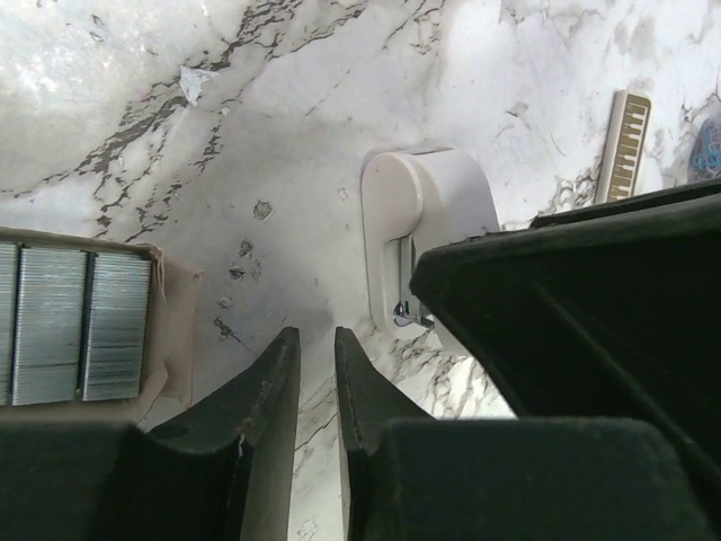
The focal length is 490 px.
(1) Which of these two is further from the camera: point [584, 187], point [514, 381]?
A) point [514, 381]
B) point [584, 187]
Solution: B)
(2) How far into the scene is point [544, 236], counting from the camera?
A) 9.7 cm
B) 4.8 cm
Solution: A)
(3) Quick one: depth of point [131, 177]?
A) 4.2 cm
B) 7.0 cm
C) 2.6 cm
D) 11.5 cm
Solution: D)
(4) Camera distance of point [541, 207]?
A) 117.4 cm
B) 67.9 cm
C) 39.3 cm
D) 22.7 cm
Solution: D)
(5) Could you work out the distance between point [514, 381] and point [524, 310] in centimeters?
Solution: 1.7 cm.
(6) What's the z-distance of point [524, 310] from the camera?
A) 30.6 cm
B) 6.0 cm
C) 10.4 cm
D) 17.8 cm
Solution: C)
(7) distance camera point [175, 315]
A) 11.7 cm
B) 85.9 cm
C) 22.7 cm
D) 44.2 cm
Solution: A)
